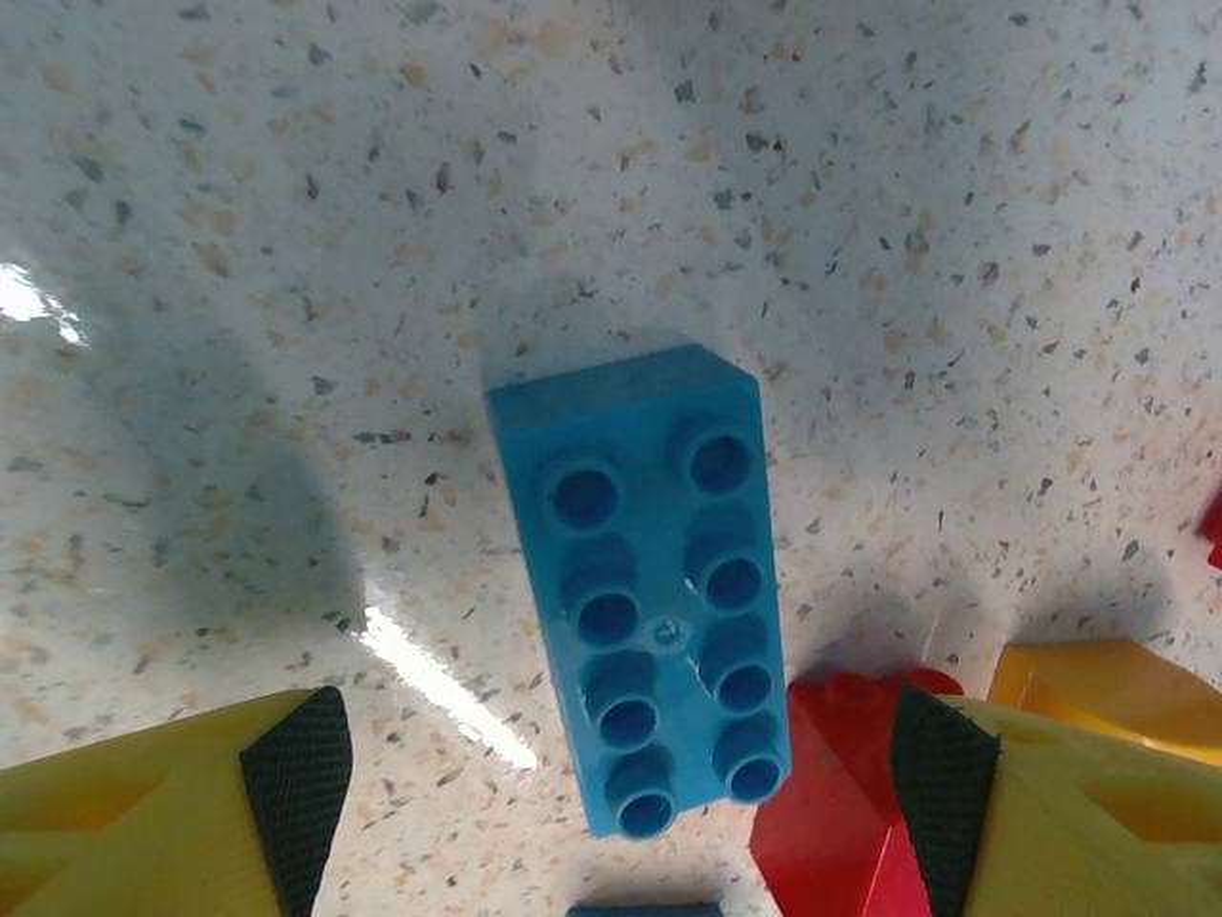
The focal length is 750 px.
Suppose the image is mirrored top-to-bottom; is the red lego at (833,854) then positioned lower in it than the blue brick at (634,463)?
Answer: No
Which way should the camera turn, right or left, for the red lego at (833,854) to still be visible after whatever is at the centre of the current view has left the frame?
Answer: Right
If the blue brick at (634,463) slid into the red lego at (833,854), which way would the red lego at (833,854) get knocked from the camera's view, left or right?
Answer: Right
